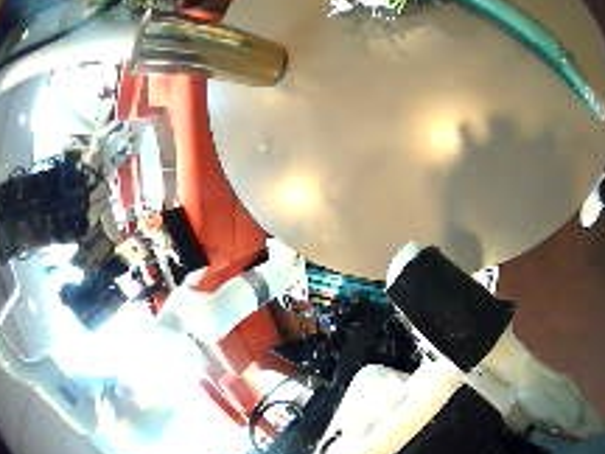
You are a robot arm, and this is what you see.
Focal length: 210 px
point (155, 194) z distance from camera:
195.8 cm
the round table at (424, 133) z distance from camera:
26.0 cm
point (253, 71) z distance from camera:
34.6 cm
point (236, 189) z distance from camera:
56.7 cm
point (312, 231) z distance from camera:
43.8 cm
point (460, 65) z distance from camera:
19.8 cm
